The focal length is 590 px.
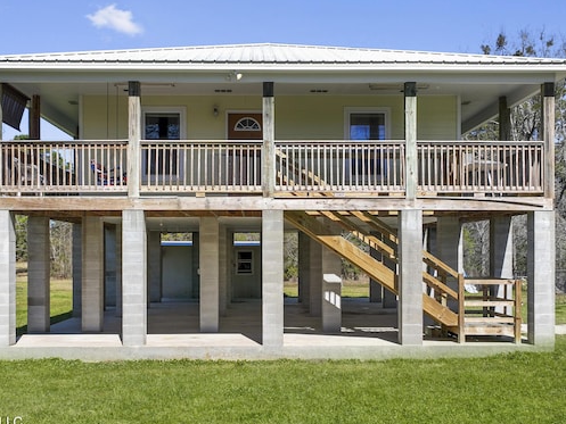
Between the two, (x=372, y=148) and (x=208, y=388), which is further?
(x=372, y=148)

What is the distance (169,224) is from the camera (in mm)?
18504

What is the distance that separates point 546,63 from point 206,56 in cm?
727

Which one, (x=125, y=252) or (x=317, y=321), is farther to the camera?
(x=317, y=321)

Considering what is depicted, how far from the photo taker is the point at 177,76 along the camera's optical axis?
476 inches

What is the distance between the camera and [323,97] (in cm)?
1484

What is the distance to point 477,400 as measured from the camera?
8813 mm

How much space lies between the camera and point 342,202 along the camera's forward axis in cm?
1215

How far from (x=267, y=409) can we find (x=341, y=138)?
817 cm

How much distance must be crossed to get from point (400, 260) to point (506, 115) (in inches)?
209

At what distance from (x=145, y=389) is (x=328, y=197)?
205 inches

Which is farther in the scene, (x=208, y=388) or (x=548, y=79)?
(x=548, y=79)

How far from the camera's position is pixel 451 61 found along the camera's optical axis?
12.0 m

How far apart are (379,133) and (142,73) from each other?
241 inches

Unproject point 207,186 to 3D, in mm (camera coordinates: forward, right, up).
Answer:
(12090, -1552, 519)

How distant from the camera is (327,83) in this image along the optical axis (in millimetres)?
12323

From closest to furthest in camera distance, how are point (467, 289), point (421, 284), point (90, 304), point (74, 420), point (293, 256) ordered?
point (74, 420) < point (421, 284) < point (90, 304) < point (467, 289) < point (293, 256)

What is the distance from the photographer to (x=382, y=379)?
397 inches

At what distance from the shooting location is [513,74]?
12.2m

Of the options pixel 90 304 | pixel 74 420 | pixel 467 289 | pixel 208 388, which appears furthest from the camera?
pixel 467 289

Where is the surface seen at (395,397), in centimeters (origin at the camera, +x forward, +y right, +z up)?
(898, 172, -283)

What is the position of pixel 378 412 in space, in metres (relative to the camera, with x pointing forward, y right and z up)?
(8.24, 1.34, -2.80)

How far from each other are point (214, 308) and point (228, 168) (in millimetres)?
3580
